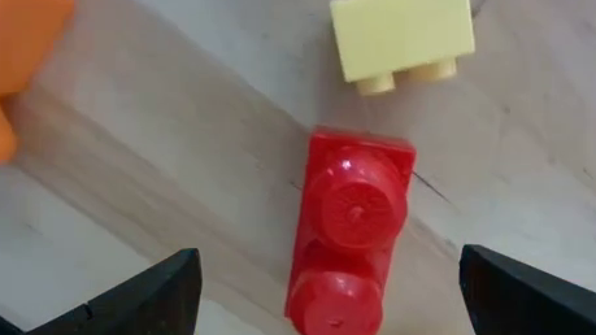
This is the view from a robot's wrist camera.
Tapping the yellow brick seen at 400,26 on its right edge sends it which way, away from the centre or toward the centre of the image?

toward the centre

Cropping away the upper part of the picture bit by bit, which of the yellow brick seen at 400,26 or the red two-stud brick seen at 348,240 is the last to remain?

the red two-stud brick

